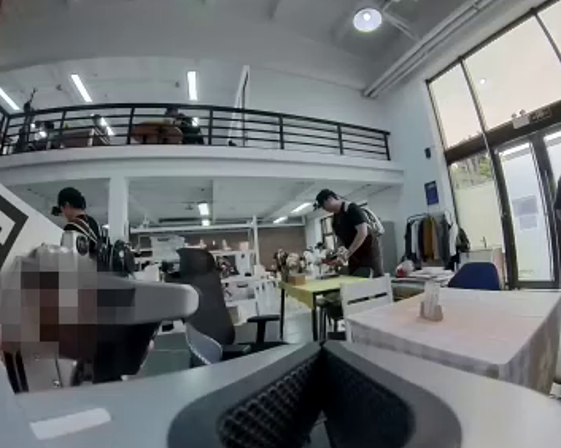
Query: Is the point at 297,326 more than 30 feet from where the picture was taken?
Result: No
Query: Camera-to-point at 547,193 range? Answer in feet. Digits only.
Result: 7.2
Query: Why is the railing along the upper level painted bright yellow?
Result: It isn't yellow; the railing is black.
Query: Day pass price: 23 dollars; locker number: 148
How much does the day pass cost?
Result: 23 dollars
Query: Figure out whether the point at 313,223 or the point @ 431,299 is nearer the camera.
Result: point @ 431,299
Query: Where along the depth axis is the point at 224,92, counting from the camera? Answer in feet. Digits only.
Result: 19.8
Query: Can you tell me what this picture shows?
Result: It shows a bright, high-ceilinged workspace with tables, chairs, a clothes rack, an upper level behind a railing, and a couple of people in dark clothes and caps standing on the ground floor.
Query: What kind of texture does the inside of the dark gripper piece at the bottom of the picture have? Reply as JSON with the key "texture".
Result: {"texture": "bumpy grid"}
